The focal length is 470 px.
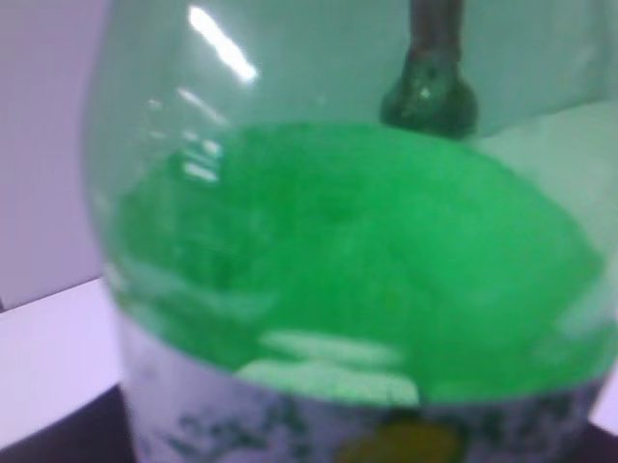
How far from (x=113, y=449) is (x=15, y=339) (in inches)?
9.97

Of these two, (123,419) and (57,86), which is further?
(57,86)

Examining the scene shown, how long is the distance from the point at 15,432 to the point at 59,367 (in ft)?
0.13

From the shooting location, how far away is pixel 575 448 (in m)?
0.07

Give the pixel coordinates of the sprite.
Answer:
(348, 290)

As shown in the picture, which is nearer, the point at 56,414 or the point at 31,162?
the point at 56,414

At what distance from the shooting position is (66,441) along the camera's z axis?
0.221 ft

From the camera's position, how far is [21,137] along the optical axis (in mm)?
297

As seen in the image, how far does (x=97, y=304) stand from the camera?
0.30m

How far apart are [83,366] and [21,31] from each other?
0.626 feet

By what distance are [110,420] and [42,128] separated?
11.00 inches

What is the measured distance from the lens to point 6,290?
32.3cm

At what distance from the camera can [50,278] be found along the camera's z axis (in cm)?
34.3

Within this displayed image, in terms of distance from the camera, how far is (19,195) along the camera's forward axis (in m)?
0.31

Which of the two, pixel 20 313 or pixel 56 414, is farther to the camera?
pixel 20 313

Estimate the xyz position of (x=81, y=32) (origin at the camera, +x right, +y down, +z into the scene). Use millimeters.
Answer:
(-139, -113, 289)

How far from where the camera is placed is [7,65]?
0.900 ft

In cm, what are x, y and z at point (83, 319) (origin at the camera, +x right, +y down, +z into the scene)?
(-13.7, 6.1, 28.6)
